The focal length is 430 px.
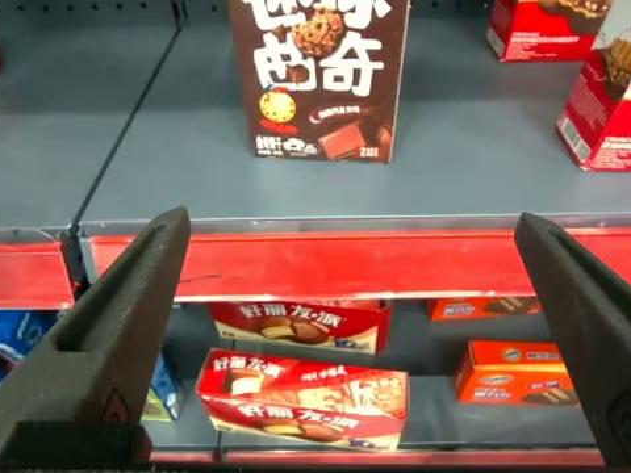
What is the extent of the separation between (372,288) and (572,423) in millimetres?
467

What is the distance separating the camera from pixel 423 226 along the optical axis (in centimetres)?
23.8

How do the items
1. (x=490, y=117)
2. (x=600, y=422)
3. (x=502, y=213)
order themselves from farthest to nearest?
(x=490, y=117) → (x=502, y=213) → (x=600, y=422)

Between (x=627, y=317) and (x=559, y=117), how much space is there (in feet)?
0.790

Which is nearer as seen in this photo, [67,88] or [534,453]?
[67,88]

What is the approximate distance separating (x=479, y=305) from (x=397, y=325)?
122 mm

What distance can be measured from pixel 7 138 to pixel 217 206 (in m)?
0.186

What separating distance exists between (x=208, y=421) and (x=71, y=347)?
533 mm

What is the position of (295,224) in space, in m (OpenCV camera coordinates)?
(-0.012, -0.007, 0.242)

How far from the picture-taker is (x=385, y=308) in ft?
1.778

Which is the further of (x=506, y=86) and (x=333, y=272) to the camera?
(x=506, y=86)

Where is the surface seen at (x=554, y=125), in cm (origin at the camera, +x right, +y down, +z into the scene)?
(16.5, -7.7, 29.3)

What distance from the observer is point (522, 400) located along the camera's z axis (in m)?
0.543

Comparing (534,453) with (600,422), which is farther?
(534,453)

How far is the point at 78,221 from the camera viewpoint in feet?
0.838

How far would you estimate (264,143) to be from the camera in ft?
0.912

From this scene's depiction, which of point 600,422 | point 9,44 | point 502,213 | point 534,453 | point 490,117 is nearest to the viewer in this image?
point 600,422

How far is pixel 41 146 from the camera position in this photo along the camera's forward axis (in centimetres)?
30.6

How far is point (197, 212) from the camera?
24.9 centimetres

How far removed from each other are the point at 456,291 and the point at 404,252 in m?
0.038

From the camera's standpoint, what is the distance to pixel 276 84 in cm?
24.9

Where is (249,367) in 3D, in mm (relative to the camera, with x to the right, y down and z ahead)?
(-76, 150, 493)

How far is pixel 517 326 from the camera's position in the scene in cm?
62.5
